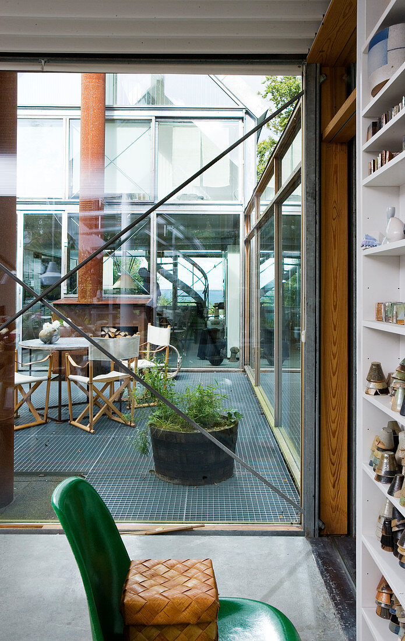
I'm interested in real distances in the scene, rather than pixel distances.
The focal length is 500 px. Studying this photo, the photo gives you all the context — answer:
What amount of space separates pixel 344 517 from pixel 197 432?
92cm

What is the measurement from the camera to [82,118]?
2889mm

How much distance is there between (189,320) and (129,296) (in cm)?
37

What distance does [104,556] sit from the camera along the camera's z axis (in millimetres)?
1278

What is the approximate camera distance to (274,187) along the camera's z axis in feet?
9.72

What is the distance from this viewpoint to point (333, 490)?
2.74m

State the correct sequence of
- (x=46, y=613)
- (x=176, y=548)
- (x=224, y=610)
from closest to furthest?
(x=224, y=610), (x=46, y=613), (x=176, y=548)

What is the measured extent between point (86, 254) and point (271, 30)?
153 centimetres

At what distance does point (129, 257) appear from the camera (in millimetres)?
2842

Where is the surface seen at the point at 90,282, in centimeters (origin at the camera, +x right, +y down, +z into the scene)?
(-64, -22, 285)

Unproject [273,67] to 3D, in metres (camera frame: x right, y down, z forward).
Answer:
(0.40, -1.41, 2.78)

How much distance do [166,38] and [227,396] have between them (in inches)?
78.2

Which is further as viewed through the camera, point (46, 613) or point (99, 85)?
point (99, 85)

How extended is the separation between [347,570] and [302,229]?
1739 mm

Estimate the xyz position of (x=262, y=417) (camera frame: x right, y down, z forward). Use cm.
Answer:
(36, 57, 296)

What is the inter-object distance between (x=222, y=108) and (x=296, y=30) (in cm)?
58

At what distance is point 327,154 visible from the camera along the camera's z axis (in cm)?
273

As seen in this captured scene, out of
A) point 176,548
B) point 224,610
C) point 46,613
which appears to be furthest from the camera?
point 176,548

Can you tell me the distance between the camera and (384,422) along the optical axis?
5.47 ft

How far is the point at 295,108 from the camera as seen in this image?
284 cm

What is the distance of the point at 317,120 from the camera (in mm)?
2715

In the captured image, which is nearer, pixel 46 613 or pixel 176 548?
pixel 46 613
